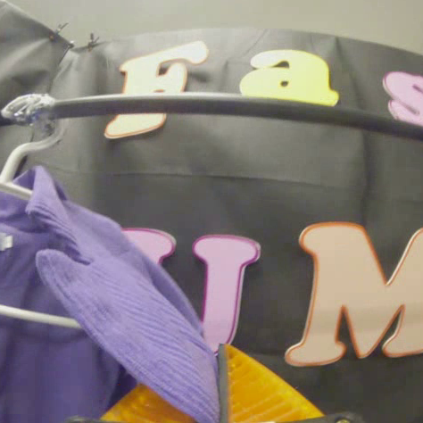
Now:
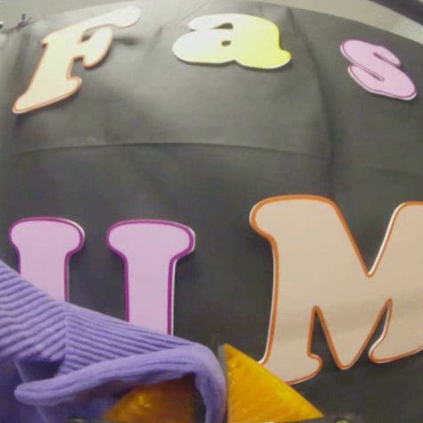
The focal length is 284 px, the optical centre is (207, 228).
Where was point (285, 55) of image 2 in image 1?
[334, 96]
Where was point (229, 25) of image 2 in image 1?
[286, 63]
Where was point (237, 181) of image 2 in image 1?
[293, 208]
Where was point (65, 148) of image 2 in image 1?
[157, 174]
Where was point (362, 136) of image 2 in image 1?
[394, 171]
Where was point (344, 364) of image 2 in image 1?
[362, 354]
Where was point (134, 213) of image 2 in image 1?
[214, 230]
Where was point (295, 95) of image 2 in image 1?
[341, 133]
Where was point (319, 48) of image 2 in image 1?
[364, 83]
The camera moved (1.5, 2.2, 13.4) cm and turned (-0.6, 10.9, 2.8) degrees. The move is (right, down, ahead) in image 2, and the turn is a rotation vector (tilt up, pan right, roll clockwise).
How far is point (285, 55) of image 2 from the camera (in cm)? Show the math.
Match in image 1: (334, 96)
Lens distortion: too large to triangulate
Depth by eye ≈ 45.8 cm
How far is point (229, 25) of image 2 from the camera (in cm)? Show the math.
Match in image 1: (286, 63)
Lens distortion: too large to triangulate
Depth by eye ≈ 49.5 cm
